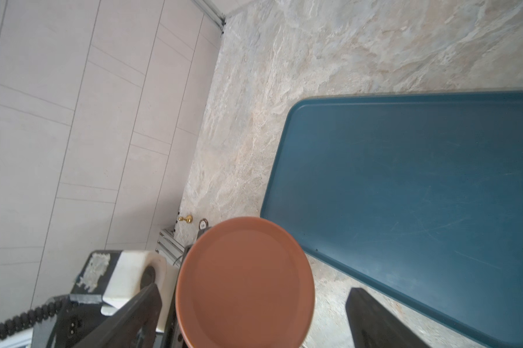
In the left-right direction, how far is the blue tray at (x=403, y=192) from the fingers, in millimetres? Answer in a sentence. The lateral shift required before the jaws line up with the blue tray at (x=403, y=192) is 219 millimetres right.
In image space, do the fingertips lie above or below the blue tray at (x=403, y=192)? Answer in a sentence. In the shot, the fingertips are below the blue tray at (x=403, y=192).
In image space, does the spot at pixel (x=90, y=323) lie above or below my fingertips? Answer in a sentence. In the shot, the spot at pixel (x=90, y=323) is below the fingertips.
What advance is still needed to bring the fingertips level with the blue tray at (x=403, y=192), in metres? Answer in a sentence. Moving straight along its axis, the tool tip reaches the level of the blue tray at (x=403, y=192) after 0.19 metres.
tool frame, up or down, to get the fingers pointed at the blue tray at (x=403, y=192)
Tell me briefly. It's down.
